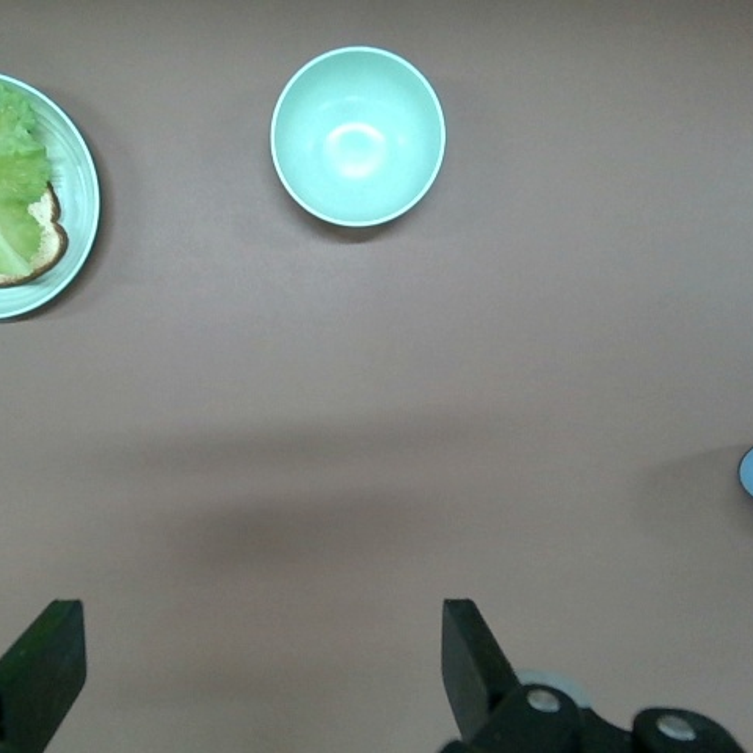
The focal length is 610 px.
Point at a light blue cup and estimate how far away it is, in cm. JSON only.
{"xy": [358, 118], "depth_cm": 50.5}
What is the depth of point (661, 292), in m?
0.537
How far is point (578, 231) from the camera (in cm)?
53.0
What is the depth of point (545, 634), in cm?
57.5
